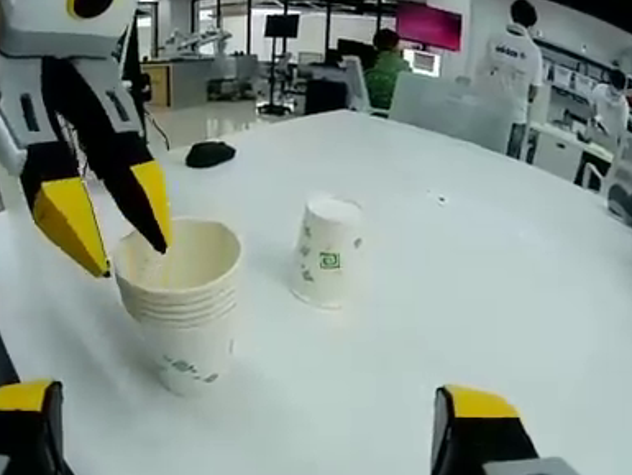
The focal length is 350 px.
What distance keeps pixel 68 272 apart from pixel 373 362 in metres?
0.316

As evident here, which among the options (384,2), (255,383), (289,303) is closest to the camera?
(255,383)

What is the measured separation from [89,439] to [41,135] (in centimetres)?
19.1

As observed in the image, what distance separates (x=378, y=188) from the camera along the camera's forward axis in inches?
23.11

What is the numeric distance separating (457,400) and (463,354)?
21.2 centimetres

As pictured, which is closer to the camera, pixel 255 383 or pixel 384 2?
pixel 255 383

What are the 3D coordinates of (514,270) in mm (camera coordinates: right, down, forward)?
(272, 46, 413)

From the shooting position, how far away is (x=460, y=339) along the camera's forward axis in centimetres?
29.8

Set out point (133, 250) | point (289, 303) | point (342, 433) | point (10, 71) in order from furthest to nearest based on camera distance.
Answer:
point (289, 303)
point (342, 433)
point (133, 250)
point (10, 71)

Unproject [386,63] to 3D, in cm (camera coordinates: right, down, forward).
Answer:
(54.5, -119.8, 218.9)

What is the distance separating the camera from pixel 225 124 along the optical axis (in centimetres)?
384.8

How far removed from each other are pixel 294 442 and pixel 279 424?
17 millimetres

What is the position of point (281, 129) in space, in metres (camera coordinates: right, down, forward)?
(-0.086, -0.288, 0.891)

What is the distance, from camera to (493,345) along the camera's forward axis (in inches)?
11.50

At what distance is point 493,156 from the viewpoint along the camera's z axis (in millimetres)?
943

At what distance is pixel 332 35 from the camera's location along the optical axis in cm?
507.5

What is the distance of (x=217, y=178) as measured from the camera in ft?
1.811

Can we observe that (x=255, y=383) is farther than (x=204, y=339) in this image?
Yes

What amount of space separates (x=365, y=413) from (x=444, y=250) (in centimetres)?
26.8

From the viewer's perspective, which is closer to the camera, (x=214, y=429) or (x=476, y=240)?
(x=214, y=429)

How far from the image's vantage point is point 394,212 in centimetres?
51.3

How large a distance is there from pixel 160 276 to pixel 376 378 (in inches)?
6.99

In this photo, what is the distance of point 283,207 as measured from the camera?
1.575 feet
